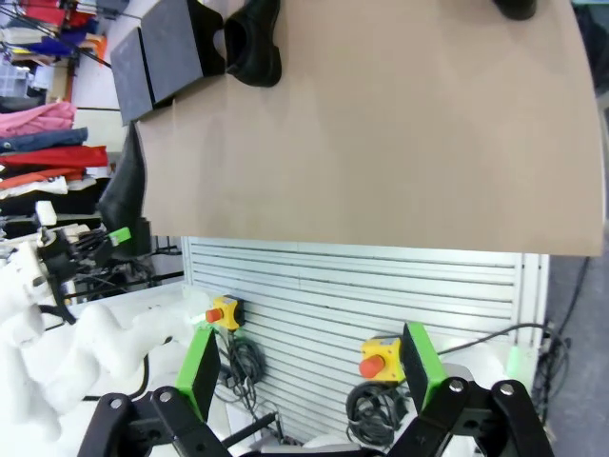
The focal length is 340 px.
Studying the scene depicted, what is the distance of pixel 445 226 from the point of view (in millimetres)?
440

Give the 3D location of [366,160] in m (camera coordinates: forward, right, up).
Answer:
(0.503, 0.094, 0.112)

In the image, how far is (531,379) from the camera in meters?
0.471

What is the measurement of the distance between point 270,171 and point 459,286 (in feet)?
1.318

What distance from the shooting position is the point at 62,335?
97.1 centimetres

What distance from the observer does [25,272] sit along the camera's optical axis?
422mm

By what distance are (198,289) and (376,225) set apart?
2.543ft

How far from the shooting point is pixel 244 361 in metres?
0.960

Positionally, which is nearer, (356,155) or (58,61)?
(356,155)

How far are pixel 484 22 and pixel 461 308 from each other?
0.470 meters

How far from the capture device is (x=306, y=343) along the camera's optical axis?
0.823 meters

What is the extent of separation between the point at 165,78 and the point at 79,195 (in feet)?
4.677

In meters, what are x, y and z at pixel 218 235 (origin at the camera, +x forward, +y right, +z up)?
(0.765, -0.193, -0.001)

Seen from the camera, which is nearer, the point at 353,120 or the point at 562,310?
the point at 353,120

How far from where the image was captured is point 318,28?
0.518m

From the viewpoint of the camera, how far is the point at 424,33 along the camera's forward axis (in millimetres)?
409

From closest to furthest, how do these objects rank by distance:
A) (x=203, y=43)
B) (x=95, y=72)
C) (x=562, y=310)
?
1. (x=203, y=43)
2. (x=562, y=310)
3. (x=95, y=72)

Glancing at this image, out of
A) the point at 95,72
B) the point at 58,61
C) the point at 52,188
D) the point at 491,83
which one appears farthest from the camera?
the point at 58,61

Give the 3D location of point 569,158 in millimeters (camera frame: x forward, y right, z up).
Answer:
(320, 320, 93)

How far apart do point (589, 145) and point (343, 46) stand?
0.394 meters

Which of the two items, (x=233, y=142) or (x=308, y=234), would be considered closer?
(x=308, y=234)

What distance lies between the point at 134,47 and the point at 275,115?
50.6 cm

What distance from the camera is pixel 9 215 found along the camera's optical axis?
142.0 centimetres
